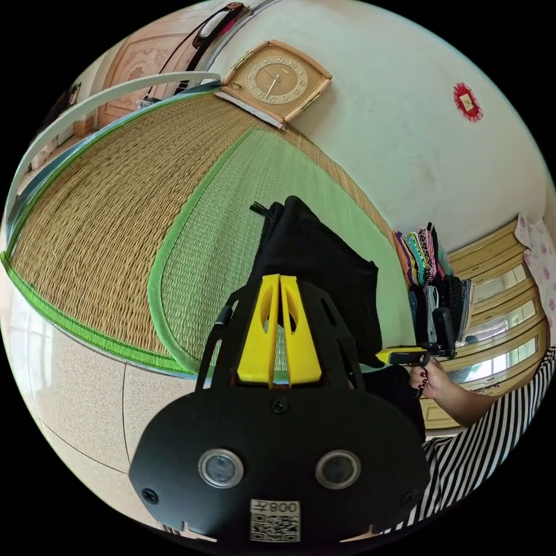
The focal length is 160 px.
Which is the far one, the surface at [166, 313] or the surface at [157, 195]? the surface at [157, 195]
Which is the far one, the surface at [340, 212] or the surface at [137, 331]? the surface at [340, 212]
Which is the far one, the surface at [139, 335] or the surface at [190, 271]? the surface at [190, 271]
How far from the surface at [137, 331] is the surface at [166, 313], in centimeters? 3.8 cm
Guess how far the surface at [201, 325] is from the lens. Use centimeters. 16.6 cm
